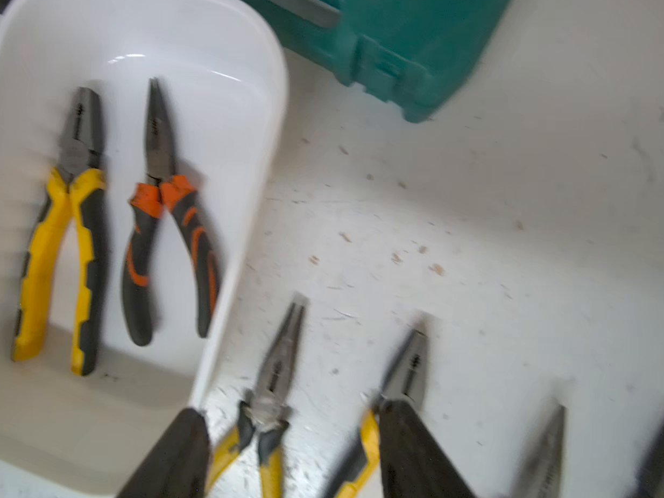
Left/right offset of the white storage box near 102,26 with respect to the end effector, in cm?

Left by 11.6 cm

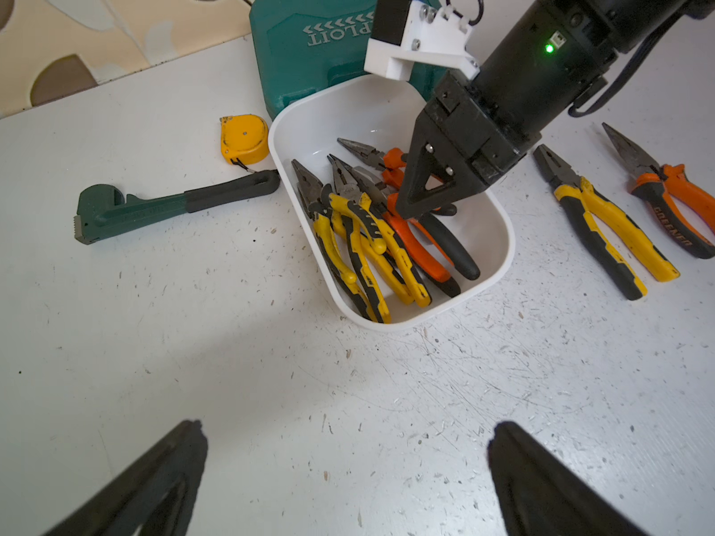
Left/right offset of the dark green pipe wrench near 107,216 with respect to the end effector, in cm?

Left by 26.6 cm

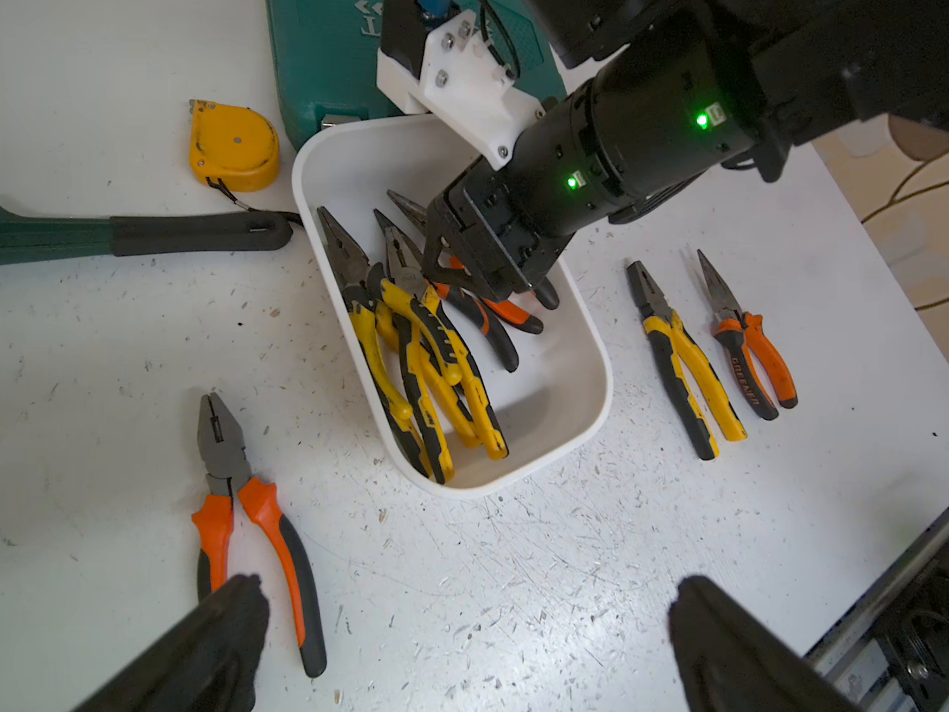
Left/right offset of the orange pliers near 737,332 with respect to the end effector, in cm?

Right by 25.1 cm

